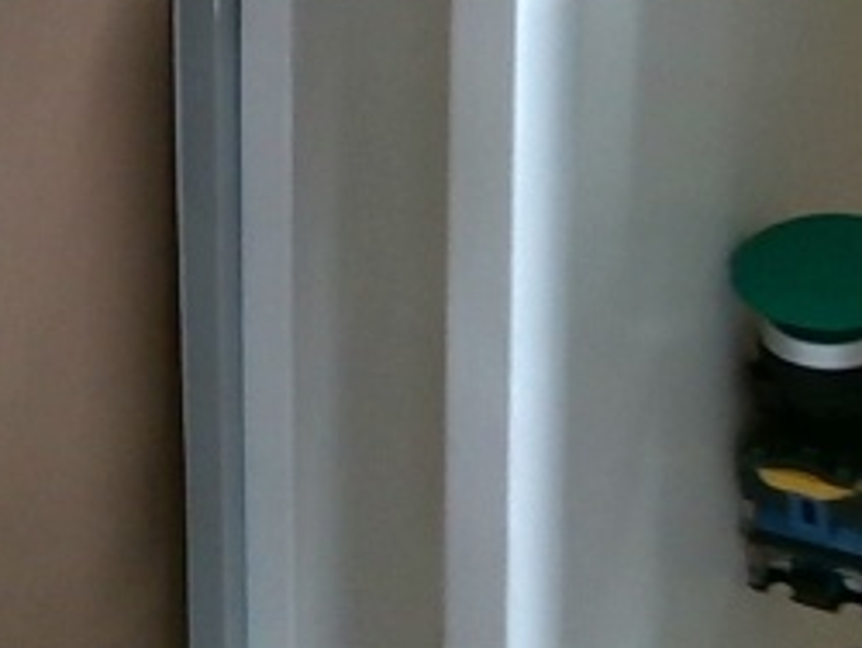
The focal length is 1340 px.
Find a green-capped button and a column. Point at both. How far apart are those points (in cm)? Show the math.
Green-capped button: pixel (832, 411), depth ~ 26.0 cm
Column: pixel (349, 377), depth ~ 25.5 cm
Difference across the image ~ 9.3 cm
Depth difference = 26.0 - 25.5 = 0.5 cm
Total distance = sqrt(difference across the image**2 + depth difference**2) = sqrt(9.3**2 + 0.5**2) = 9.3 cm
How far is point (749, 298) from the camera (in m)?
0.26
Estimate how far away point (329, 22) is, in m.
0.24
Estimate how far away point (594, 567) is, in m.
0.22
